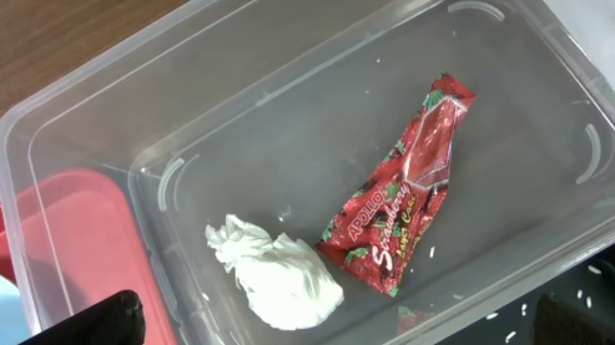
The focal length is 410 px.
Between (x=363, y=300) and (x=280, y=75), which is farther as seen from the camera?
(x=280, y=75)

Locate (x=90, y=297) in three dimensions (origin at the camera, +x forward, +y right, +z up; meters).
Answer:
(0.203, -0.104, -0.060)

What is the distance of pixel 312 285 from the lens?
0.208 meters

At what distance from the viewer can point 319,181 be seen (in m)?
0.268

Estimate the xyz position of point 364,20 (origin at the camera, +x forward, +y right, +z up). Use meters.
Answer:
(0.277, 0.040, 0.106)

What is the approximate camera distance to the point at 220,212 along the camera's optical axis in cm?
27.9

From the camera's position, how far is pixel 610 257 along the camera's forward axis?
0.220 m

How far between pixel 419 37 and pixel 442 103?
6.1 cm

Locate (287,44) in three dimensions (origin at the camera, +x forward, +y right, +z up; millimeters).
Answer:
(260, -12, 83)

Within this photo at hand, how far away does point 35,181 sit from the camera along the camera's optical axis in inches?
8.27

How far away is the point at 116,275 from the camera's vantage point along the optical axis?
9.21 inches

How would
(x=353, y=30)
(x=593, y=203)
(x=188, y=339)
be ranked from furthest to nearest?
(x=353, y=30), (x=188, y=339), (x=593, y=203)

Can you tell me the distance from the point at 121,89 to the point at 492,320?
0.801ft

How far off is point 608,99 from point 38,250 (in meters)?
0.319

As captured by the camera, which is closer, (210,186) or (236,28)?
(236,28)

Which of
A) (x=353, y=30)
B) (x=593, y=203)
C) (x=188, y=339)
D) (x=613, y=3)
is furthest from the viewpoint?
(x=353, y=30)

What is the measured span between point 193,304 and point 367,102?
0.570 ft

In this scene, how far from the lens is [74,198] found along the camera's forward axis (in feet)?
0.754

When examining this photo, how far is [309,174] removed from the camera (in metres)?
0.271

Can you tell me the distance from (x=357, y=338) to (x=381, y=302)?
2.6 centimetres

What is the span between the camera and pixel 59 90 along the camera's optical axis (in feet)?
0.684

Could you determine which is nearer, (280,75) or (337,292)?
(337,292)

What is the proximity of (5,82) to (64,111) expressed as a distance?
18.8cm
